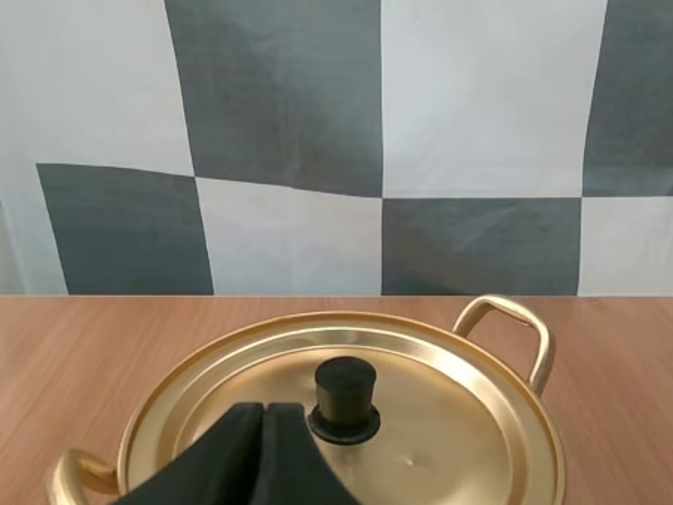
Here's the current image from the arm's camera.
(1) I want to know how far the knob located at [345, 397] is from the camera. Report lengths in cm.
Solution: 21.7
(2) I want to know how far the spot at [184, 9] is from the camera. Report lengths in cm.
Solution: 42.4
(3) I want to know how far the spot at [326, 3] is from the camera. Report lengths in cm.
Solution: 42.0
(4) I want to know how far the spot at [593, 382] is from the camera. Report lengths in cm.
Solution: 36.1
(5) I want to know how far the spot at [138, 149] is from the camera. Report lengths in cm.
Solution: 48.1
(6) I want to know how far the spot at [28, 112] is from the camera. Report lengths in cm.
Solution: 48.9
